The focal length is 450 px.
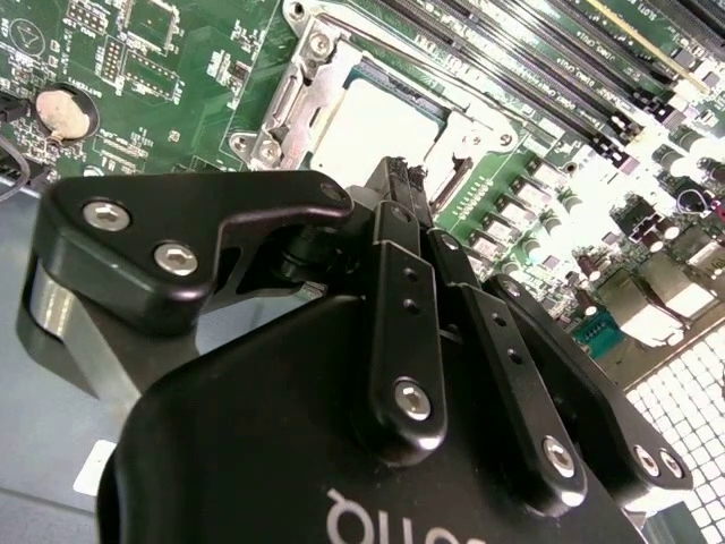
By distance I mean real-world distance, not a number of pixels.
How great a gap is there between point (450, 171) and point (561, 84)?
0.173 ft

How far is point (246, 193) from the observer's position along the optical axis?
0.10 metres

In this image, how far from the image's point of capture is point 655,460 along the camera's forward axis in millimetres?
91

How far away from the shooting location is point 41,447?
0.13 metres

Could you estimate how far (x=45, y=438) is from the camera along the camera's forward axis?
0.444ft

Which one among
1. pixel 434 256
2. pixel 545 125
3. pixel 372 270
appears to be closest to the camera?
pixel 372 270

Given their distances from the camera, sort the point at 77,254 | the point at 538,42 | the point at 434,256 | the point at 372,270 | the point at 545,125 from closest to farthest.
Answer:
the point at 77,254 → the point at 372,270 → the point at 434,256 → the point at 538,42 → the point at 545,125

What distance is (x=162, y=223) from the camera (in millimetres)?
79

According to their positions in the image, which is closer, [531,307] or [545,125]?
[531,307]

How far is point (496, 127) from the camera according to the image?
182 millimetres

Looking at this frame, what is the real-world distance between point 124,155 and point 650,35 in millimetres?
215

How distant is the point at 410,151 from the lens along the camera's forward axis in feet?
0.60

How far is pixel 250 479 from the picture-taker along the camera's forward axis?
0.182 ft

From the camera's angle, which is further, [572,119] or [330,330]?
[572,119]

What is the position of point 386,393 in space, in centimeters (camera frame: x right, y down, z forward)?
(0.4, 1.8, 6.7)

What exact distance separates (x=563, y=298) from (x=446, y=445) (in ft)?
0.61

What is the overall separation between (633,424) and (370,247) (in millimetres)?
71

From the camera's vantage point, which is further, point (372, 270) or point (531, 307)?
point (531, 307)

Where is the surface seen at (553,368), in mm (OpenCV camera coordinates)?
(48, 24, 110)

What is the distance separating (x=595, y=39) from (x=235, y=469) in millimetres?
183

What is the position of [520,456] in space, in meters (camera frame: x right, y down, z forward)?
(0.026, 0.030, 0.072)

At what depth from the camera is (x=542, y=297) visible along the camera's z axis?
0.770ft

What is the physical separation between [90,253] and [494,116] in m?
0.16
